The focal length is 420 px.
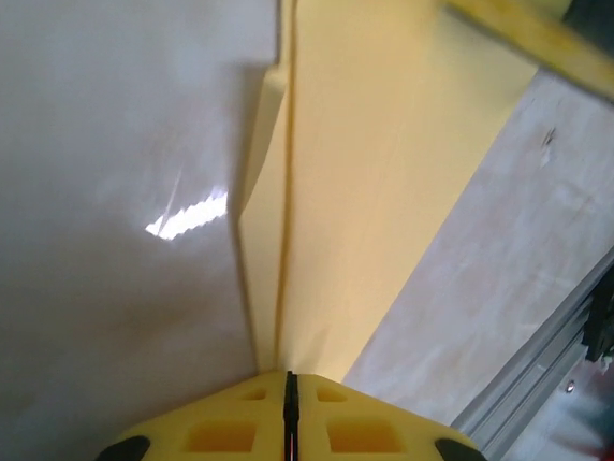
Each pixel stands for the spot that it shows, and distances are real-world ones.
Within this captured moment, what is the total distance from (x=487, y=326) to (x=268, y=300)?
0.397ft

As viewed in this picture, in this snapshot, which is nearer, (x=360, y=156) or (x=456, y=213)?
(x=360, y=156)

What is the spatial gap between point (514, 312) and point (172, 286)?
6.54 inches

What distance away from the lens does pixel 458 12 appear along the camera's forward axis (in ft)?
0.308

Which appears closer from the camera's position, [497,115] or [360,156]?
[360,156]

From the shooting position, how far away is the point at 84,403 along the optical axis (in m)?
0.064

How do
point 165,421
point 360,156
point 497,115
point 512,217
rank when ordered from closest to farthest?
point 165,421
point 360,156
point 497,115
point 512,217

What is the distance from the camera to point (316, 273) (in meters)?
0.091

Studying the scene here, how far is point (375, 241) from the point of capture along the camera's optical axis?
3.99 inches

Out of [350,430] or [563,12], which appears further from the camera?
[350,430]

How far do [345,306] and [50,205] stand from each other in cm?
6.8

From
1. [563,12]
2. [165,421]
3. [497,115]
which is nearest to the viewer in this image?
[563,12]

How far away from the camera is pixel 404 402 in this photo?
141mm

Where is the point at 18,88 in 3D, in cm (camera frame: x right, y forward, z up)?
(-3.3, 4.7, 1.6)

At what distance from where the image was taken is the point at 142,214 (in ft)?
0.203

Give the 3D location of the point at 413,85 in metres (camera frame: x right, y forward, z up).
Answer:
(0.023, 0.093, 0.031)

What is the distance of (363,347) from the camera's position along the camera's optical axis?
0.371ft

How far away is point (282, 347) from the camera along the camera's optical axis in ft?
0.297

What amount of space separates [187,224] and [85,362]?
26 millimetres

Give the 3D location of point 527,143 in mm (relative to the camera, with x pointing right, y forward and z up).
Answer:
(73, 144, 29)

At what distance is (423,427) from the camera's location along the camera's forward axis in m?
0.068

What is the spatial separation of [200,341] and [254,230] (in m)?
0.023

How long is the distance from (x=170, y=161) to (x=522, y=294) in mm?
173
